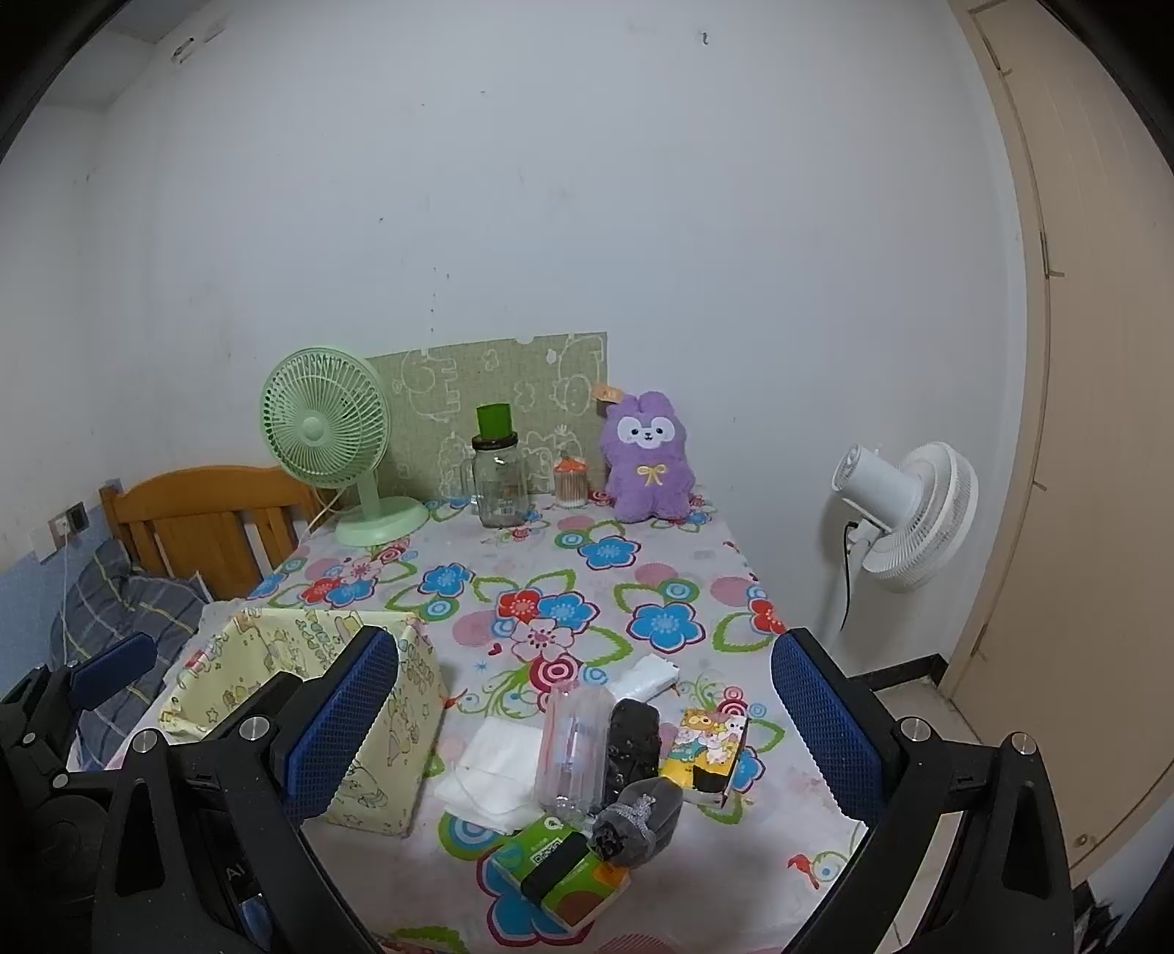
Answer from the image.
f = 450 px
Question: distance camera the yellow box
Answer in a sentence.
Answer: In this image, the depth of the yellow box is roughly 34.5 cm.

Question: distance camera the green desk fan at 323,402
Answer in a sentence.
Answer: In this image, the depth of the green desk fan at 323,402 is roughly 54.4 cm.

Question: distance camera the white floor fan at 915,508
Answer in a sentence.
Answer: In this image, the depth of the white floor fan at 915,508 is roughly 62.8 cm.

Question: distance camera the purple plush toy
Answer in a sentence.
Answer: In this image, the depth of the purple plush toy is roughly 69.7 cm.

Question: would the purple plush toy be more than 5.7 cm across
Answer: Yes.

Question: Give an estimate of the distance between the white floor fan at 915,508 and the purple plush toy at 642,442. Reply in plain English.
Answer: Straight-line distance, the white floor fan at 915,508 to the purple plush toy at 642,442: 49.7 cm.

Question: How far from the green desk fan at 323,402 is the yellow box at 263,643? Answer in a sentence.
Answer: The 3D distance between the yellow box at 263,643 and the green desk fan at 323,402 comes to 34.4 cm.

